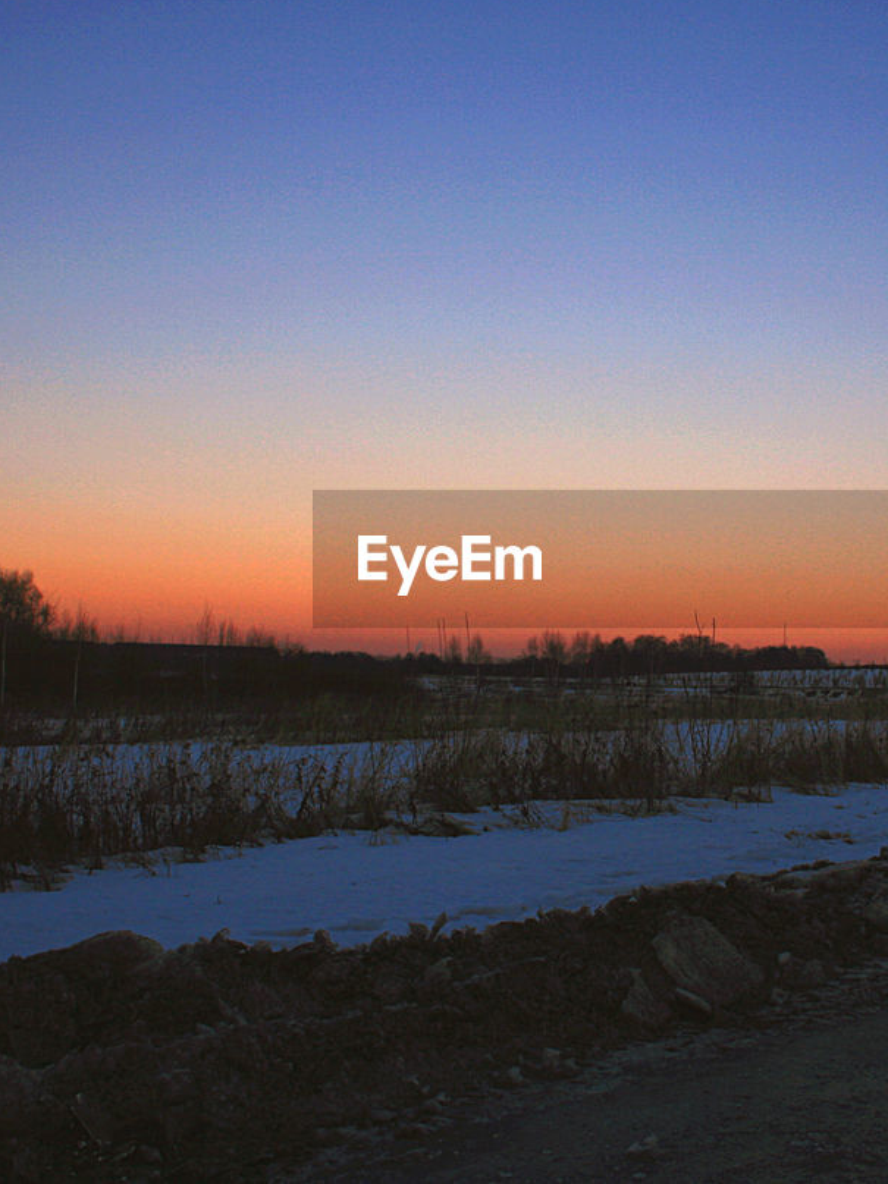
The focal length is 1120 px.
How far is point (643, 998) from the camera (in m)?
4.746
